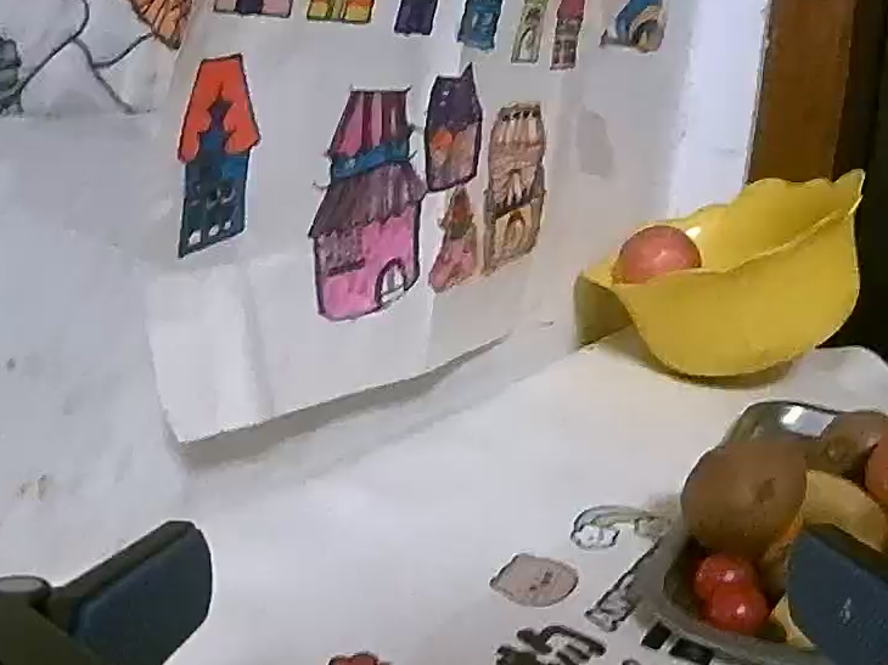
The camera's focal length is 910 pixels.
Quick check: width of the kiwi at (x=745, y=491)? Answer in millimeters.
52 millimeters
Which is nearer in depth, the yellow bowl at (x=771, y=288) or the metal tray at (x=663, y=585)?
the metal tray
